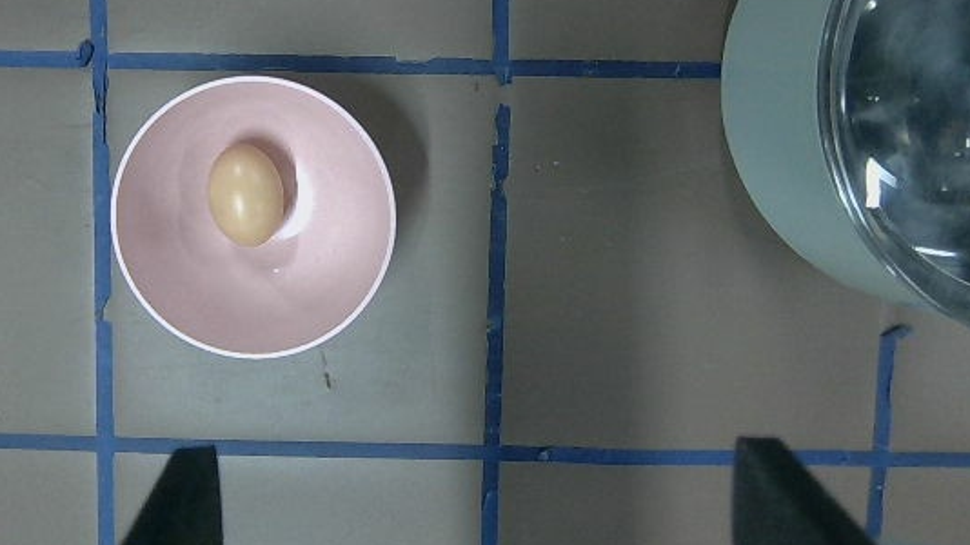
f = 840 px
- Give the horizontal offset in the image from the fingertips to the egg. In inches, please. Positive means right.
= -3.9
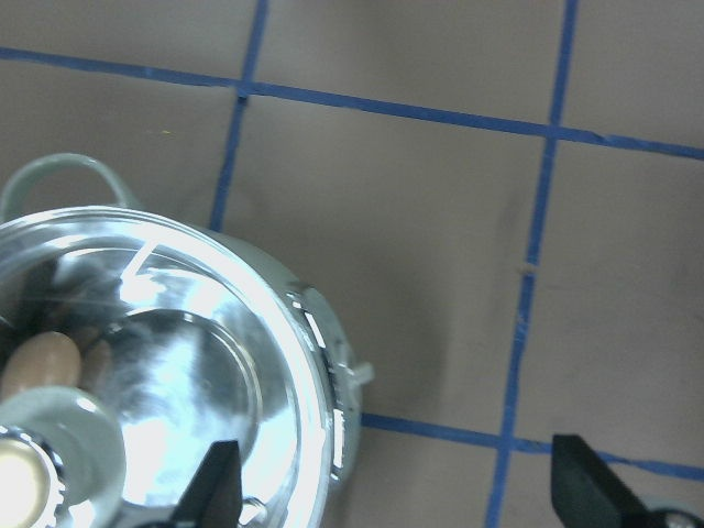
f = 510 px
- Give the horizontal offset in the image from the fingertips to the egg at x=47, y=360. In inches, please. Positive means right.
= -7.9
